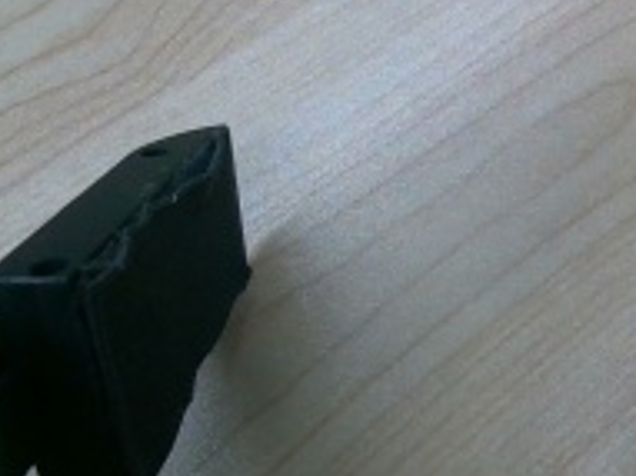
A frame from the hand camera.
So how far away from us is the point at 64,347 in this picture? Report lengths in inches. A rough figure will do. The point at 64,347 sits about 3in away.
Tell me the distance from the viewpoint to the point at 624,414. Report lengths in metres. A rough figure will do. 0.09m from the camera.
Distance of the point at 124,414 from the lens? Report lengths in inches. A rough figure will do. Somewhere near 3in.
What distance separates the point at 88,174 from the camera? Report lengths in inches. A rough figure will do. That's 5in.
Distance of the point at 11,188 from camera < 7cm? no
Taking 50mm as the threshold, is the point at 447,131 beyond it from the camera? yes
